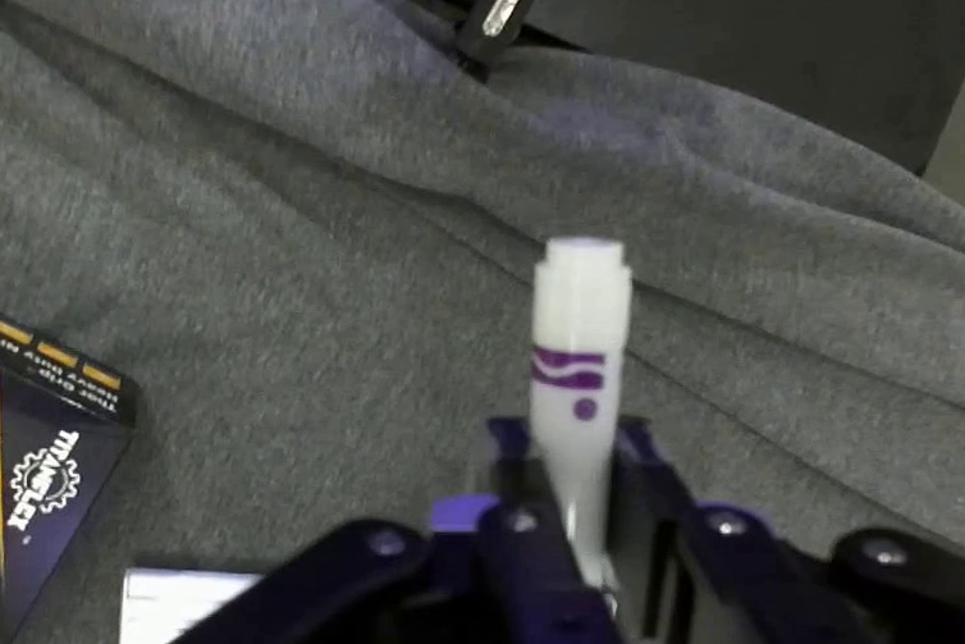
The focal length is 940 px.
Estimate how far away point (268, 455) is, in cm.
36.9
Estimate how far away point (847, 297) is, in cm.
37.5
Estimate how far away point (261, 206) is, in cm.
34.8
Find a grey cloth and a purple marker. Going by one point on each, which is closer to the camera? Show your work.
Grey cloth: at (170, 140), depth ~ 34.5 cm
Purple marker: at (580, 284), depth ~ 15.0 cm
Comparison: 15.0 < 34.5
Answer: purple marker
